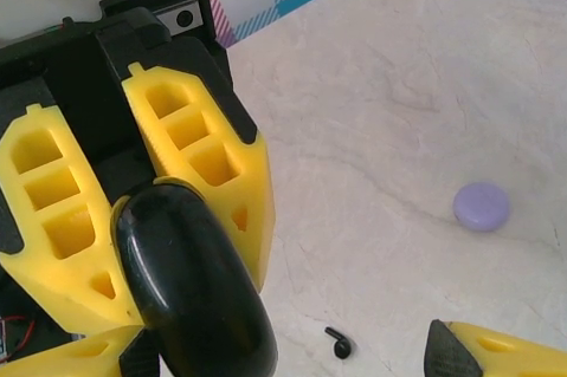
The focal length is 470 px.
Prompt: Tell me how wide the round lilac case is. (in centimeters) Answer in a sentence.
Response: The width of the round lilac case is 5.1 cm.

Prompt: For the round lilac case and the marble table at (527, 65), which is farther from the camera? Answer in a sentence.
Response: Between the round lilac case and the marble table, the object deeper in the scene is the marble table.

